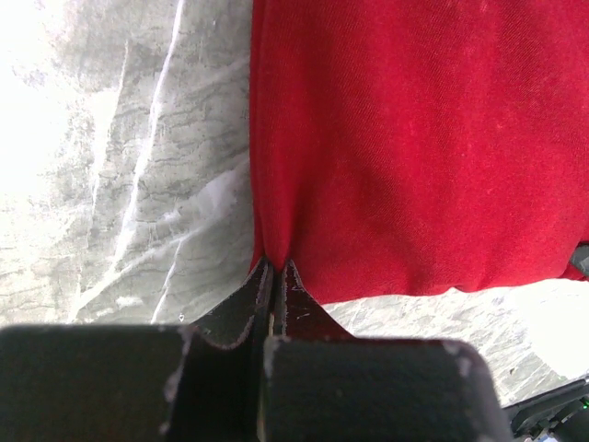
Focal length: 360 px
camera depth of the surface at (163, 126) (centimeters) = 11.0
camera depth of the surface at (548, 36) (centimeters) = 13.7
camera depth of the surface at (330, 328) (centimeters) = 8.0
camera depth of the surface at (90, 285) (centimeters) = 12.9
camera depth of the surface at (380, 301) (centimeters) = 19.8
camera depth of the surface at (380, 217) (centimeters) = 14.8
